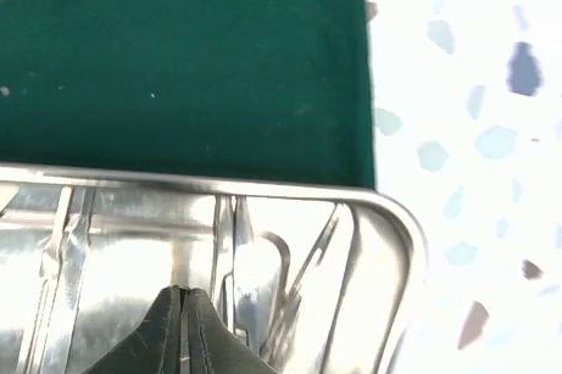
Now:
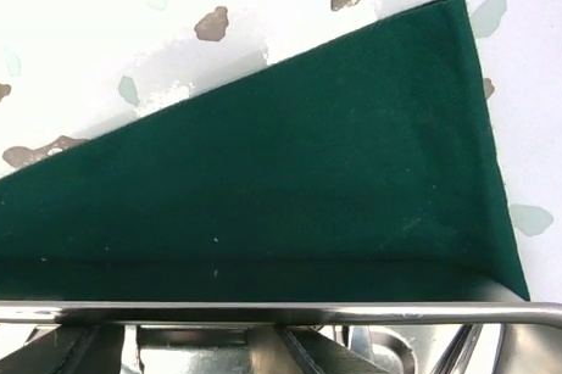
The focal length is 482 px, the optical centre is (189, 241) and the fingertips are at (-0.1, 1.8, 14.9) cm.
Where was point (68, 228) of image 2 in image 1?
[29, 59]
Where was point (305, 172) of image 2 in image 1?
[231, 47]
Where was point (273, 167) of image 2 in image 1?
[208, 38]
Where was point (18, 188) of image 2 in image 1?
out of view
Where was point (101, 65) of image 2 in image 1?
out of view
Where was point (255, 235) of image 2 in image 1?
[184, 96]
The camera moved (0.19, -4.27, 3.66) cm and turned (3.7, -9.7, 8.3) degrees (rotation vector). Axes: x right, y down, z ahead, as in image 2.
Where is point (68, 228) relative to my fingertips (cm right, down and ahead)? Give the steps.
Same point in image 1: (29, 59)
Lens distortion: small
With the camera's turn undone = (29, 59) rotated by (-3.7, 9.7, -8.3) degrees = (97, 118)
Parallax in y = 118 - 228 = -110 px
Pixels from centre = 118 - 241 = -123 px
Depth = (focal length * move down - pixels from centre * move ahead) / parallax = (482 * (-4.27) - (-123) * 3.66) / (-110) = (-2058.14 - (-450.18)) / (-110) = -1607.96 / (-110) = 14.6 cm
Right of the camera = (x - centre x) * depth / focal length = (68 - 189) * 14.6 / 482 = -3.7 cm
Down from the camera = (y - centre y) * depth / focal length = (228 - 241) * 14.6 / 482 = -0.4 cm
From the fingertips = (right, down, depth) - fingertips = (-3.7, -0.4, 14.6) - (-0.1, 1.8, 14.9) = (-3.6, -2.2, -0.3) cm
Between the fingers? maybe
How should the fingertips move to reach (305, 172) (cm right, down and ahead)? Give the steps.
Same point in image 1: (231, 47)
Lens distortion: small
With the camera's turn undone = (231, 47) rotated by (-3.7, 9.7, -8.3) degrees = (286, 68)
Parallax in y = 68 - 172 = -104 px
Pixels from centre = 68 - 241 = -173 px
Depth = (focal length * move down - pixels from centre * move ahead) / parallax = (482 * (-4.27) - (-173) * 3.66) / (-104) = (-2058.14 - (-633.18)) / (-104) = -1424.96 / (-104) = 13.7 cm
Right of the camera = (x - centre x) * depth / focal length = (305 - 189) * 13.7 / 482 = 3.3 cm
Down from the camera = (y - centre y) * depth / focal length = (172 - 241) * 13.7 / 482 = -2.0 cm
From the fingertips = (right, down, depth) - fingertips = (3.3, -2.0, 13.7) - (-0.1, 1.8, 14.9) = (3.4, -3.8, -1.2) cm
Between the fingers? no
